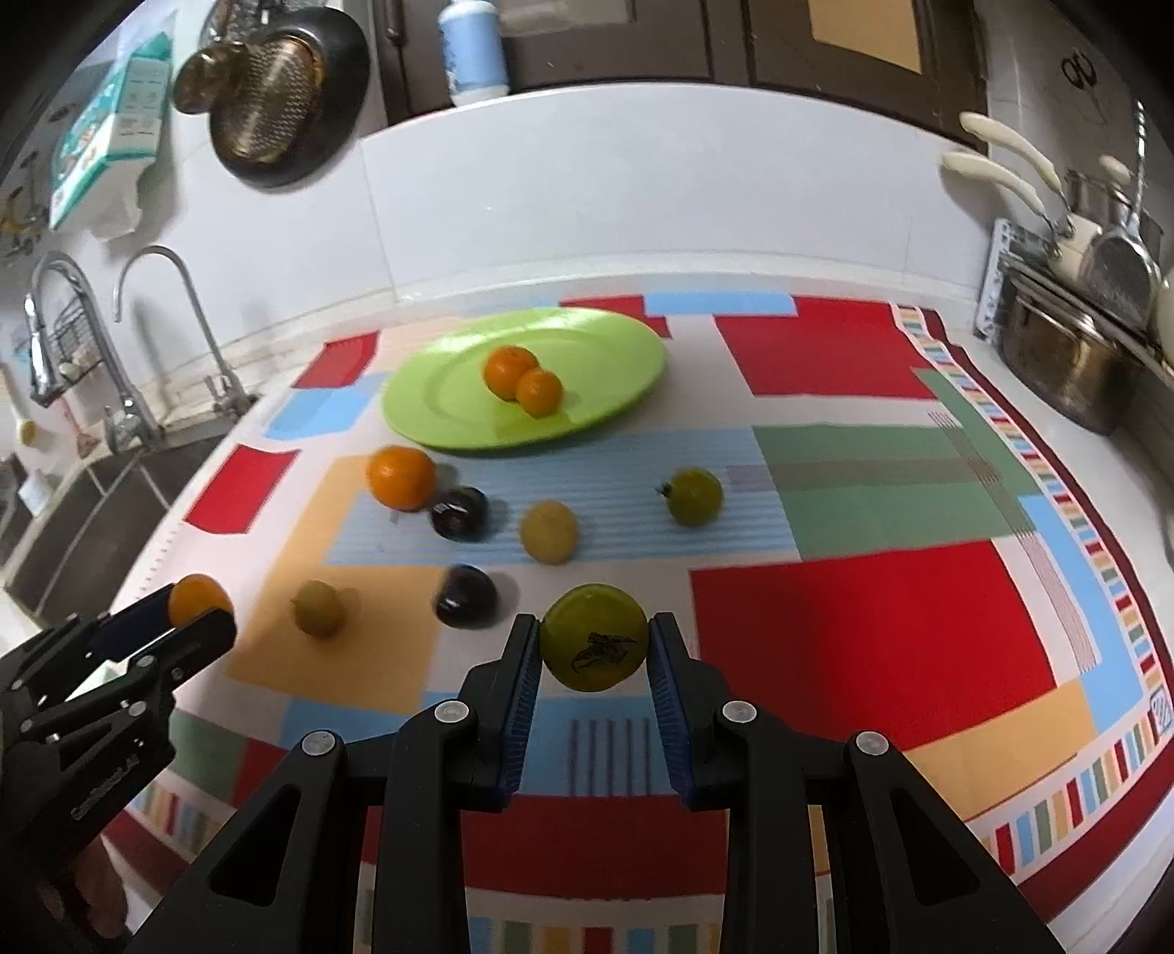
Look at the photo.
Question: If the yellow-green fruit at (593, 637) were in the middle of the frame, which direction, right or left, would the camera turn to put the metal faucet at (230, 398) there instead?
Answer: Left.

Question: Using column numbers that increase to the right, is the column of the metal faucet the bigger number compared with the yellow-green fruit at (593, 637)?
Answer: No.

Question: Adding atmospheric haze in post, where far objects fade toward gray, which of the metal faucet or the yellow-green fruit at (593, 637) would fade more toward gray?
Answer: The metal faucet.

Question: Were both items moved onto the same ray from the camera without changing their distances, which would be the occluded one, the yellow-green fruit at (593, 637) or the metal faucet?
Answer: The metal faucet.

